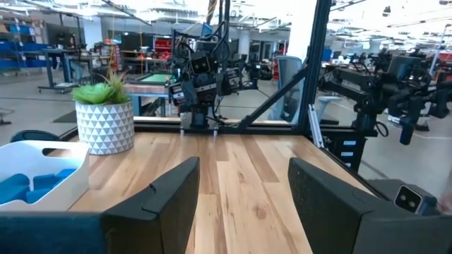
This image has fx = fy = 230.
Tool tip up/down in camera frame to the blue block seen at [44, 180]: down
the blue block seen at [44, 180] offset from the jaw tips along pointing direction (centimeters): 24.4
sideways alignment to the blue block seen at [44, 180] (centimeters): left 33.1
